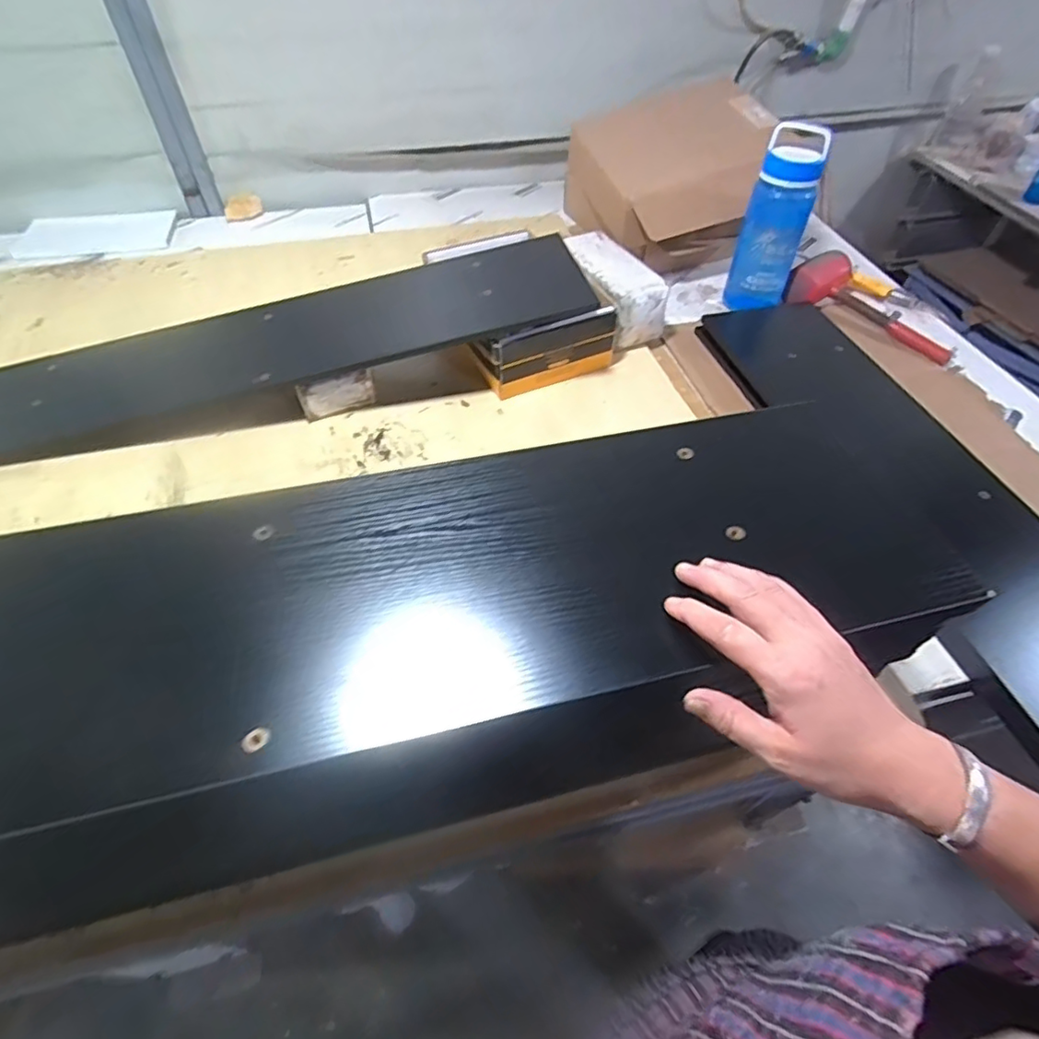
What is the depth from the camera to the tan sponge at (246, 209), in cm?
126.7
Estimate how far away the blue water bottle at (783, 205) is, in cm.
100.0
